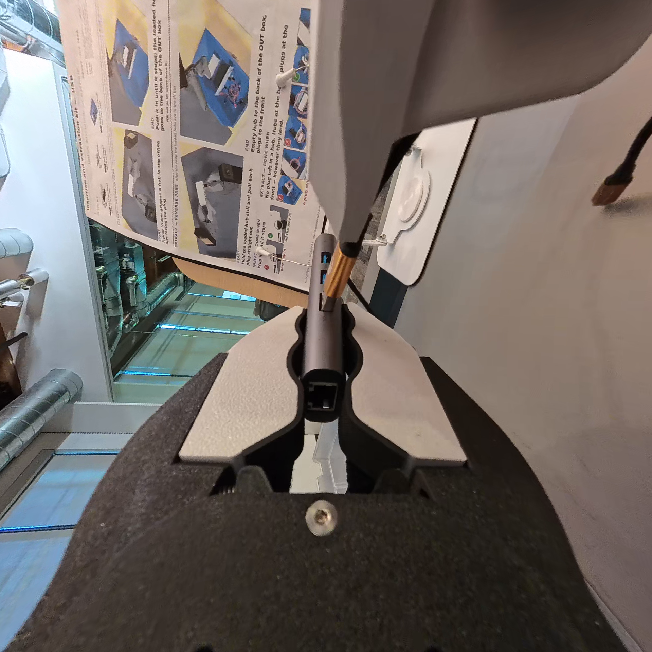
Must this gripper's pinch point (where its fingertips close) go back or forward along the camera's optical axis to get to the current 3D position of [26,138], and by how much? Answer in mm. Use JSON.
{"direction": "forward", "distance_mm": 1821}

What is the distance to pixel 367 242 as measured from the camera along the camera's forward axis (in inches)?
16.39

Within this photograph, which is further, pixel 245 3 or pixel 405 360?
pixel 245 3

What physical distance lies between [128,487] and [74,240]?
3.126m

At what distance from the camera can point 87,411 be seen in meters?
2.856

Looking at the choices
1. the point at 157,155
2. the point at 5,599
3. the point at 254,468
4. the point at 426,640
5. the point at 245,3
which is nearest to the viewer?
the point at 426,640

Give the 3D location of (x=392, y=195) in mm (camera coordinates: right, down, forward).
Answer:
(119, -235, 492)

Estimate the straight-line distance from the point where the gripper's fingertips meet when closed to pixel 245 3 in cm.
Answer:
33.4

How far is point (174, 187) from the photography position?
0.348 m

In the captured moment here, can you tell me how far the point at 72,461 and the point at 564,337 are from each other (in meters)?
3.969

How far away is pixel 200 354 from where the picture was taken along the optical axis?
480.5 centimetres

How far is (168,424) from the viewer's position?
0.229ft

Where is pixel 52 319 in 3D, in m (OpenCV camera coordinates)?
(-2.519, -0.061, 2.522)

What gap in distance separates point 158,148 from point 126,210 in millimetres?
113

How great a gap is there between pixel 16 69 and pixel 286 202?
2.930m

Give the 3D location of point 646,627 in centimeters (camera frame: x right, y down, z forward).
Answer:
(16.8, 15.8, 14.3)

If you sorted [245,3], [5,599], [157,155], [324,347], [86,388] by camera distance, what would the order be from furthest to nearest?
[86,388], [5,599], [157,155], [245,3], [324,347]

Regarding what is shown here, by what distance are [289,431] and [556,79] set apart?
90 mm

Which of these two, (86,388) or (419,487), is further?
(86,388)

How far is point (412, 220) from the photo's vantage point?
1.307 feet

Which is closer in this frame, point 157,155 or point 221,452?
point 221,452

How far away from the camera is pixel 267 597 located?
4.1cm

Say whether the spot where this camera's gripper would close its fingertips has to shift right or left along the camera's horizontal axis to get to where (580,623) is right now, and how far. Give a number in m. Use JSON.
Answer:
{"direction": "right", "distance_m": 0.040}

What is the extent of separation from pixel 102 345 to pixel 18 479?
1.324m

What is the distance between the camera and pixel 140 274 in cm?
407.4

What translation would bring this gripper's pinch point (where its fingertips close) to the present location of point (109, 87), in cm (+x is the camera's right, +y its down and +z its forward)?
(-27.0, -28.9, 19.7)

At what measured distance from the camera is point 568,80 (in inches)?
1.96
